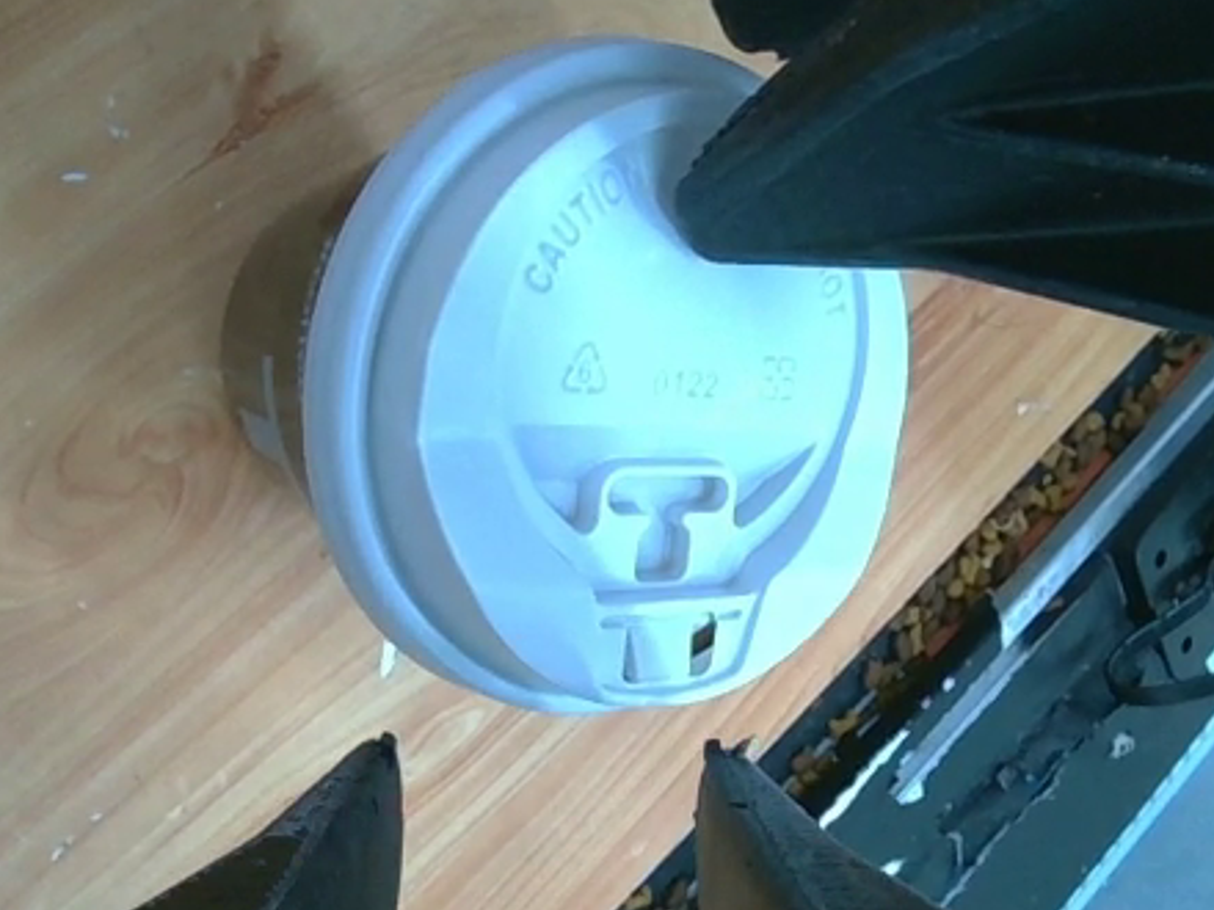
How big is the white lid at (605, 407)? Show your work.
True size ≈ 8.1 cm
Opposite edges: (605, 42), (605, 707)
Size in the image = 707 − 42 = 665 px
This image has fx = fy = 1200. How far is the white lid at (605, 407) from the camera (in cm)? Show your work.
Depth = focal length × true size ÷ size in the image = 1200 × 8.1 ÷ 665 = 14.6 cm
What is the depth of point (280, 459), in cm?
23.6
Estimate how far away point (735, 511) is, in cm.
15.8
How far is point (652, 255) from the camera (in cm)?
14.2
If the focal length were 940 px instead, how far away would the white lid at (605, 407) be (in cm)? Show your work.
Depth = focal length × true size ÷ size in the image = 940 × 8.1 ÷ 665 = 11.4 cm
